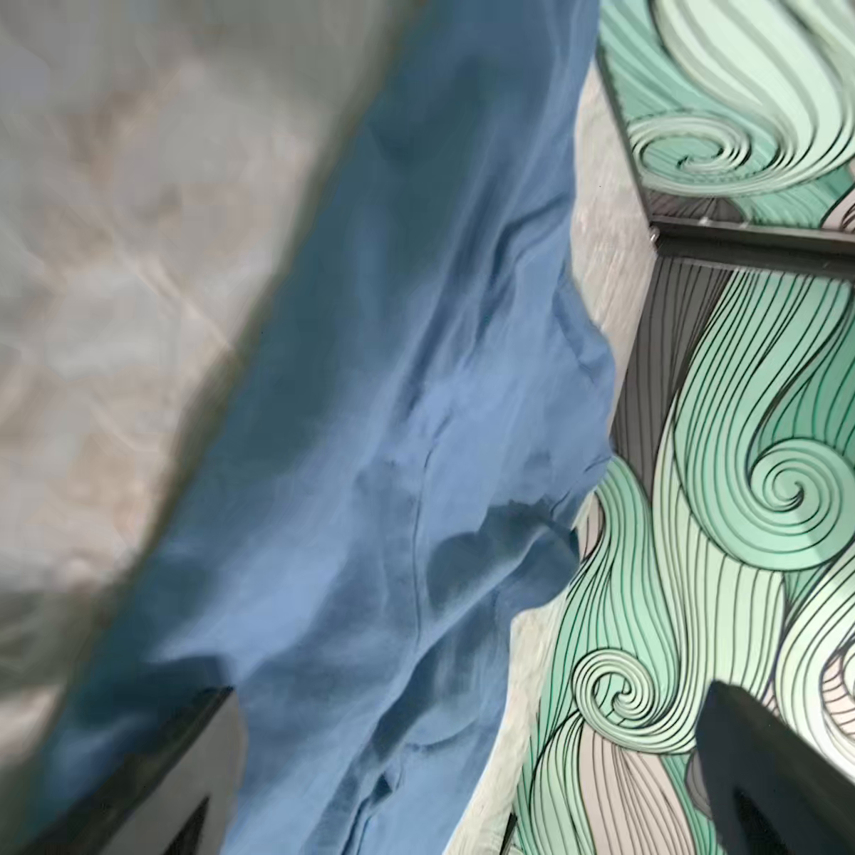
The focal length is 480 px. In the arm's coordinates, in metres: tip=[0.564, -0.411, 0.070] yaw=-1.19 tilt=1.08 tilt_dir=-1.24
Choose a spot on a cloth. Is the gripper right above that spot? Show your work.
Cloth: pixel (387, 444)
Where the gripper would land: (283, 604)
Offset right in the image ≈ 0.036 m
Offset up in the image ≈ 0.025 m
Image right, in the arm's axes = (cos(yaw), sin(yaw)) = (cos(-1.19), sin(-1.19)) = (0.372, -0.928)
Image up, in the arm's axes = (-sin(yaw), cos(yaw)) = (0.928, 0.372)
Move = offset right * image right + offset up * image up = 0.036 * (0.372, -0.928) + 0.025 * (0.928, 0.372) = (0.037, -0.024) m
Target = tip + move = (0.564, -0.411) + (0.037, -0.024) = (0.601, -0.435) m
Distance to move = sqrt(0.037^2 + (-0.024)^2) = 0.044 m
Lined up (within 0.02 m)? 0.044 >= 0.02, so no
